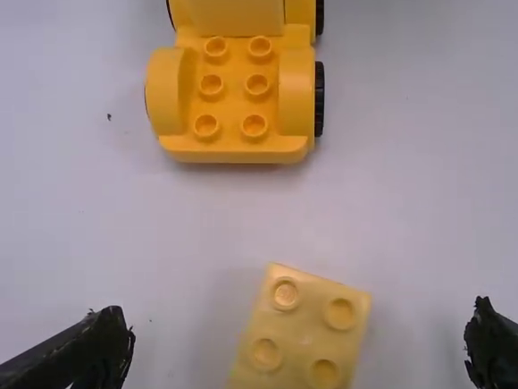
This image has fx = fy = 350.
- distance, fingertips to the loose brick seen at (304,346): 0.6 centimeters
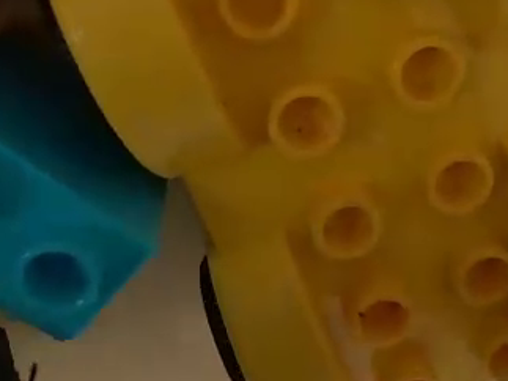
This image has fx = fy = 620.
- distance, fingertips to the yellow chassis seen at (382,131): 4.1 centimeters
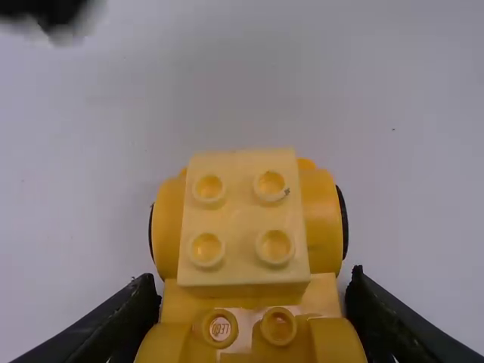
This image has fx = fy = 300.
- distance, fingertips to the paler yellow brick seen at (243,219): 3.2 centimeters
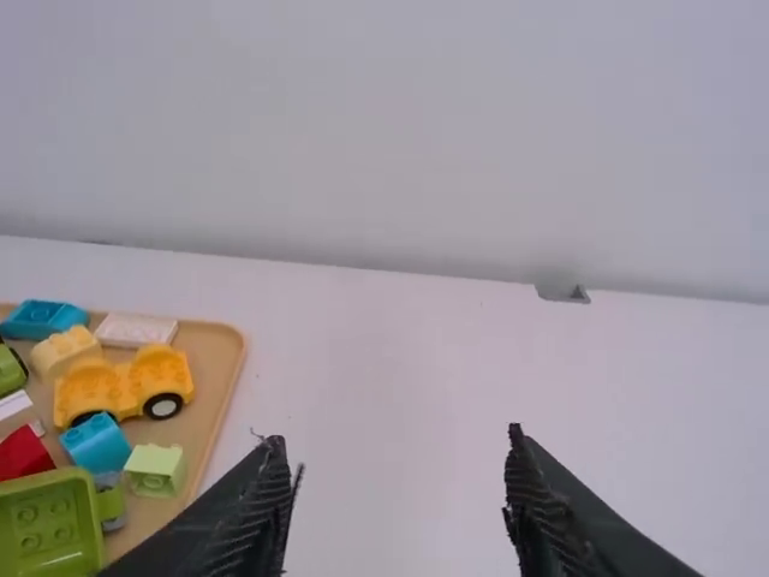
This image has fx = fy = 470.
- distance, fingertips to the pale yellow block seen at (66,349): 40.1 centimeters
